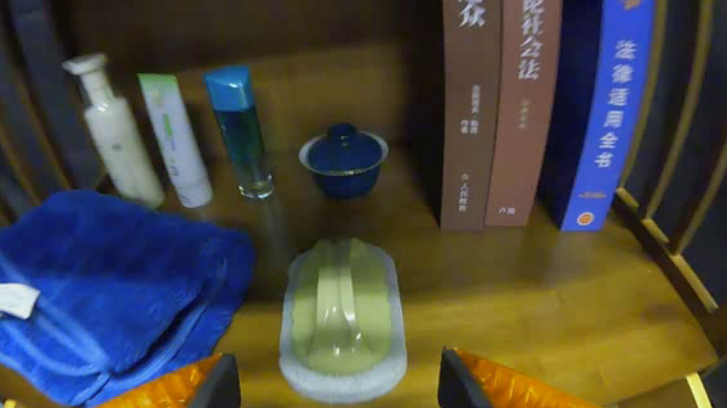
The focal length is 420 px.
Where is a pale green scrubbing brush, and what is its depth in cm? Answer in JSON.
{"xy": [342, 317], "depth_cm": 20.4}
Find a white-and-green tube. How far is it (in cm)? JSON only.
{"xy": [176, 137], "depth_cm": 34.5}
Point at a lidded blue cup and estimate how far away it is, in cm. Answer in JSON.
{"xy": [342, 161], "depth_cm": 33.9}
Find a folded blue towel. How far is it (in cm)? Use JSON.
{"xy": [105, 291], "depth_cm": 21.7}
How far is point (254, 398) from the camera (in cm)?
21.6
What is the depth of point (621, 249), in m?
0.275
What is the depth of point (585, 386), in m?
0.189
